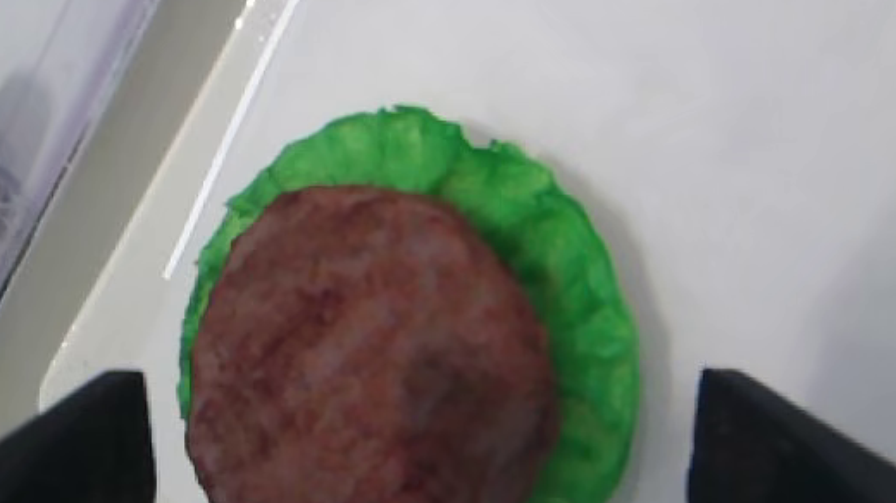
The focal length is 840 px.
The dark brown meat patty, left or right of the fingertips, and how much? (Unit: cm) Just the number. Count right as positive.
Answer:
-0.9
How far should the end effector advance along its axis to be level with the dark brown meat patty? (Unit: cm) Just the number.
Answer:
4.1
